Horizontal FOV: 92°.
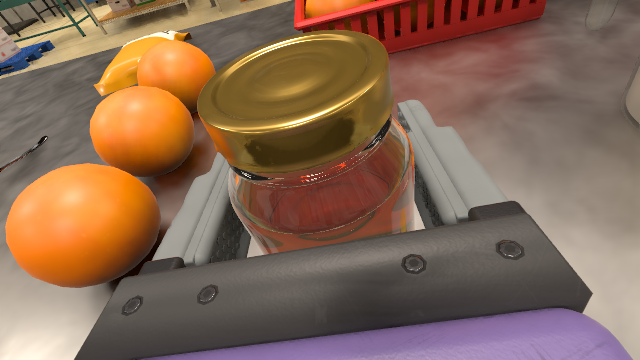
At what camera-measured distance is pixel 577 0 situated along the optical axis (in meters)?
0.338

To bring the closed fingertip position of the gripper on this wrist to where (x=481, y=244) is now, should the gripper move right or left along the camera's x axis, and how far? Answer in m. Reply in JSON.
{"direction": "right", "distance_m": 0.030}

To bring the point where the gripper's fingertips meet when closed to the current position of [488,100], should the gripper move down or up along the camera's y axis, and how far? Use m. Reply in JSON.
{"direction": "up", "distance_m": 0.048}

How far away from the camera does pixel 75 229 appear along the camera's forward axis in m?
0.164

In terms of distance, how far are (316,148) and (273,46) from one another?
0.174ft

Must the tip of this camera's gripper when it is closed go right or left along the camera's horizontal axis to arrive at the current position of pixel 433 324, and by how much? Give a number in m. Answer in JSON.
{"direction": "right", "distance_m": 0.017}

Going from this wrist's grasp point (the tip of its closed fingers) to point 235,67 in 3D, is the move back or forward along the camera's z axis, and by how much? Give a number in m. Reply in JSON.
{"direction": "back", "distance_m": 0.050}

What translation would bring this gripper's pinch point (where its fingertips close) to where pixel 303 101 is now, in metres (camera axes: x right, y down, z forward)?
(-0.006, -0.003, -0.074)

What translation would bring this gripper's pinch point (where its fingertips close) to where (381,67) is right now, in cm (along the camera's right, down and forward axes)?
(1.4, -1.2, -7.3)

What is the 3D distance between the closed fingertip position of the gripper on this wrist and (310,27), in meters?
0.218

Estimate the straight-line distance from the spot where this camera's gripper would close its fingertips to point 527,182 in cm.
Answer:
13.4

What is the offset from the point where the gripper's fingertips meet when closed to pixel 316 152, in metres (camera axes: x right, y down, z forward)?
(-0.002, 0.011, -0.076)

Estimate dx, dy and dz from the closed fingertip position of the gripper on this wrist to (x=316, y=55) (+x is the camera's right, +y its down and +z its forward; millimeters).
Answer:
(-3, -22, -56)

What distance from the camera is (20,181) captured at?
13.18 inches

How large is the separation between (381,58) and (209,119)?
48 millimetres

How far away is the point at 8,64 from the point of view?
4.449m

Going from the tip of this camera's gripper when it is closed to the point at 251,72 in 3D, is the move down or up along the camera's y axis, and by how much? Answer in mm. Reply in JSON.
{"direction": "up", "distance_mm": 17}

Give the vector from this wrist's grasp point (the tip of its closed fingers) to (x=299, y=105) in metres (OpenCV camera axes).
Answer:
(-0.007, -0.001, -0.075)

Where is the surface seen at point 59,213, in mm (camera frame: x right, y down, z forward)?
(-138, 18, 163)
